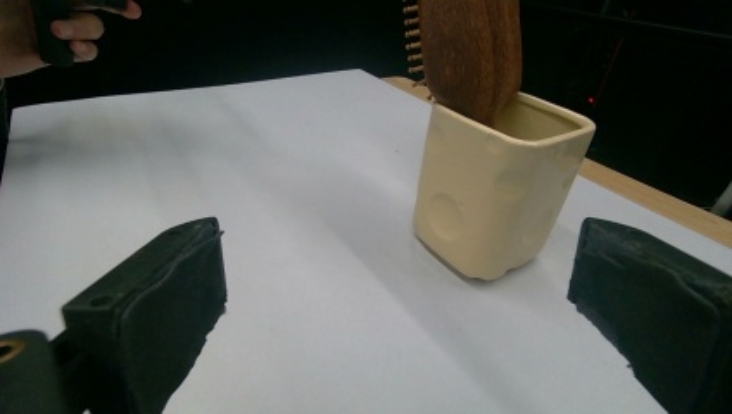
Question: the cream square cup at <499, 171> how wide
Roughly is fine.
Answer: 98 millimeters

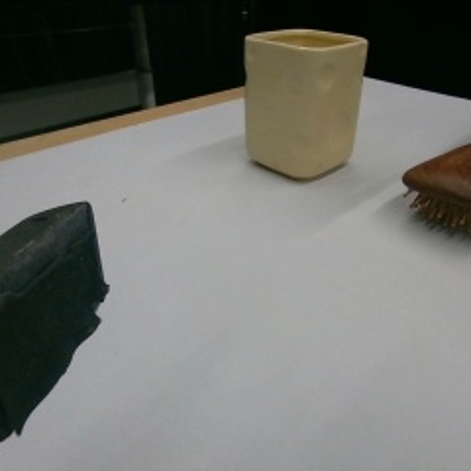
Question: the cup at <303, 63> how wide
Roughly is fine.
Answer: 95 millimeters

